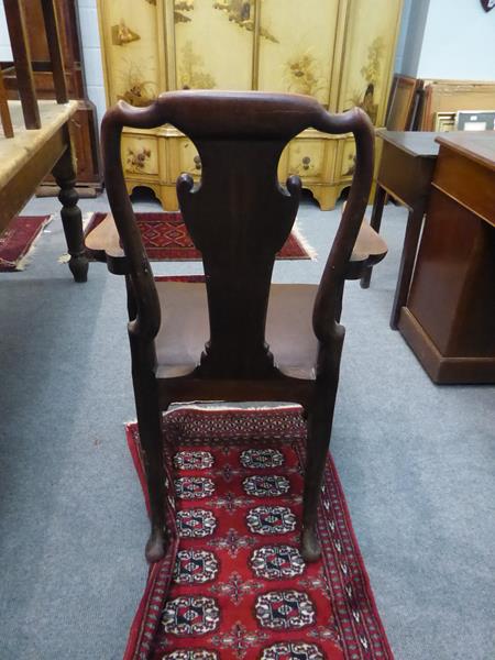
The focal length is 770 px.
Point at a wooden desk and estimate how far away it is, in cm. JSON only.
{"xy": [409, 193], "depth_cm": 293.0}
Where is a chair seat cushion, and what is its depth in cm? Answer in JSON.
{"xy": [196, 328], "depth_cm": 196.0}
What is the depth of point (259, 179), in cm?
154.9
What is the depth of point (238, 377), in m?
1.841
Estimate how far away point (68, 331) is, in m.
3.059
